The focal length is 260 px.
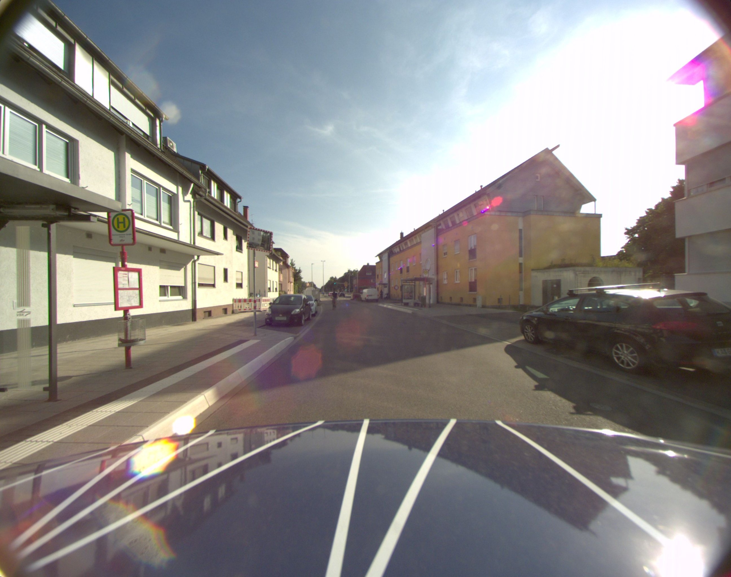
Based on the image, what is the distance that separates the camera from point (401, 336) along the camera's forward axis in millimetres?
9192

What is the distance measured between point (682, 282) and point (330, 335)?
13029mm

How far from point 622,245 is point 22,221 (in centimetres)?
4142

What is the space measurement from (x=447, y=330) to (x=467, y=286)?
13.8 meters

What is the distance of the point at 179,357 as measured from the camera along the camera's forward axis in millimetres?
6051

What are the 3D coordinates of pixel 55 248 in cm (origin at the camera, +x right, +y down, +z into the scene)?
(-788, -107, 649)

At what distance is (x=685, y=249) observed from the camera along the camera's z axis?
938cm

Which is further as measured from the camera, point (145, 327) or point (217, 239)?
point (217, 239)

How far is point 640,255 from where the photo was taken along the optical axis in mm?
23229

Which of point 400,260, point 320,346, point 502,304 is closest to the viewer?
point 320,346

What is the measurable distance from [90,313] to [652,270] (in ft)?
148

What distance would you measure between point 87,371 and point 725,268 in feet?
56.8

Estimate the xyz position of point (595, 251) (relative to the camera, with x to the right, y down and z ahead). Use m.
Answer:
(18.96, -3.34, 21.30)

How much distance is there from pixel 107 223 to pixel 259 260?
25245mm

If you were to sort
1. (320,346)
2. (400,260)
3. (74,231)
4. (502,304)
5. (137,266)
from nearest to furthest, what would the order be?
(74,231)
(320,346)
(137,266)
(502,304)
(400,260)

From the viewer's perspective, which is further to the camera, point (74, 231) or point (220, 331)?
point (220, 331)

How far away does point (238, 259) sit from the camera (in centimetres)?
1930

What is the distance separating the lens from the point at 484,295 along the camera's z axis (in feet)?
67.2

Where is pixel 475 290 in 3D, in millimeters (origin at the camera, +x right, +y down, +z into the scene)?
(9146, -72, 21684)

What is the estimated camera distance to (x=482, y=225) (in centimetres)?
2052

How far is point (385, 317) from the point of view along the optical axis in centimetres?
1567

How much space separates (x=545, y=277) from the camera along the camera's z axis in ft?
62.2

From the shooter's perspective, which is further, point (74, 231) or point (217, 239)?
point (217, 239)
